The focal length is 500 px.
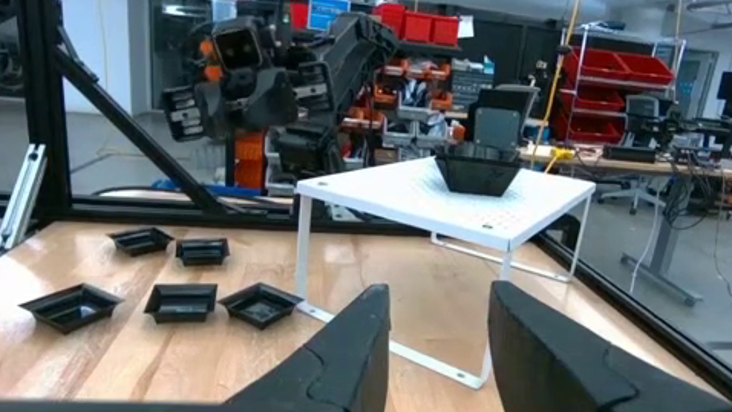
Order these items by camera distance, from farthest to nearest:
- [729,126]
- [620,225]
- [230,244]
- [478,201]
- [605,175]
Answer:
[620,225]
[729,126]
[605,175]
[230,244]
[478,201]

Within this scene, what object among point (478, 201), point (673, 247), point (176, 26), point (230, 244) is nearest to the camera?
point (478, 201)

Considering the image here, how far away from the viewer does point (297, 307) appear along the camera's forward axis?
1.704ft

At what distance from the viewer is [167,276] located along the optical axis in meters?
0.566

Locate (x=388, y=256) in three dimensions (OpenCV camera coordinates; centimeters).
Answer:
(3.2, 7.0, 68.8)

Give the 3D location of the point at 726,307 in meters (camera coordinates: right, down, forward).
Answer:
(1.933, 0.541, 2.540)

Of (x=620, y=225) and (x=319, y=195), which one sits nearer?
(x=319, y=195)

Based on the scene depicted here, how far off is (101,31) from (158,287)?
4.420 m

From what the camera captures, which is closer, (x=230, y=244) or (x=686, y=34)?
(x=230, y=244)

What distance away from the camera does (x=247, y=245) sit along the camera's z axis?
68.2 cm

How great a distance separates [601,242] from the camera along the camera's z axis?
10.766 feet

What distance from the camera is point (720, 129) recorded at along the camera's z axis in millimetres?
3146

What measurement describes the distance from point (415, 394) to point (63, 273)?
0.410 metres

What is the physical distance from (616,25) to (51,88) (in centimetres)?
502.1

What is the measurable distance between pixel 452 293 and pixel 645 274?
273.0 cm

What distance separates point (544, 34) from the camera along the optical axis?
4.309 metres

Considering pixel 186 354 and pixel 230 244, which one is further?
pixel 230 244

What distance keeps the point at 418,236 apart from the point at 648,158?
2112 mm

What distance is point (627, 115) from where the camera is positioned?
333.7 centimetres

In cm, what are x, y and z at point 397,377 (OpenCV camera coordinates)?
(2.7, 14.6, 41.8)

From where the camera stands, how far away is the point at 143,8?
4.347 meters

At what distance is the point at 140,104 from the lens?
4.407 m

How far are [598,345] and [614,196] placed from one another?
15.971 ft
